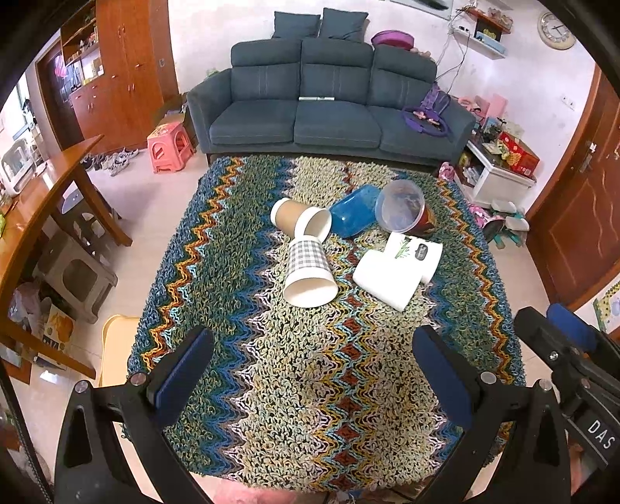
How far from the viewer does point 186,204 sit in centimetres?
135.4

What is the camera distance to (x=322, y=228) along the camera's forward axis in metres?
0.407

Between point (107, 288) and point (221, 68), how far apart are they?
6.435ft

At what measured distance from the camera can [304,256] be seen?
320 millimetres

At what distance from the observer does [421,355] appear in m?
0.094

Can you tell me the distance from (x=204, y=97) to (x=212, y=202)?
1292 mm

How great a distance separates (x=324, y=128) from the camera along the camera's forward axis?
1320 millimetres

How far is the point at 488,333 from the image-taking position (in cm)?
31.1

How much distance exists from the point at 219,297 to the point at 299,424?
21.3 cm

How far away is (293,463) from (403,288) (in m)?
0.269

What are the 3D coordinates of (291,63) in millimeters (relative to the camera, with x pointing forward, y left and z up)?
(1377, 156, 1526)

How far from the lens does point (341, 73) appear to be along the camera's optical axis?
4.731 ft

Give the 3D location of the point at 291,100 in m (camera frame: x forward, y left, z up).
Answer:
(1.587, 0.157, 1.266)

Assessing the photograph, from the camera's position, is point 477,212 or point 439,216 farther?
point 477,212

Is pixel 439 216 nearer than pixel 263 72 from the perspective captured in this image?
Yes

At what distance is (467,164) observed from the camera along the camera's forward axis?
61.19 inches

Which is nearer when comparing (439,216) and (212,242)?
(212,242)

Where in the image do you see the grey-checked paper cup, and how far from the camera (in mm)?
(308, 267), 305 mm
